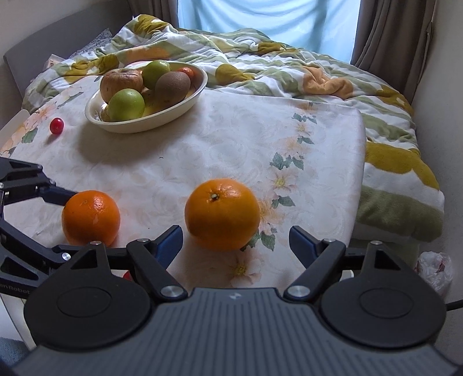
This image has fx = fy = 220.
First claim: the orange at pixel column 222, row 213 is not nearer the camera than the kiwi. Second claim: the kiwi is not nearer the camera than the orange at pixel column 222, row 213. Which is mistaken, the second claim or the first claim?
the first claim
Flicking between left and right images of a stereo camera here, which would appear to jump more: the kiwi or the orange at pixel column 222, row 213?
the orange
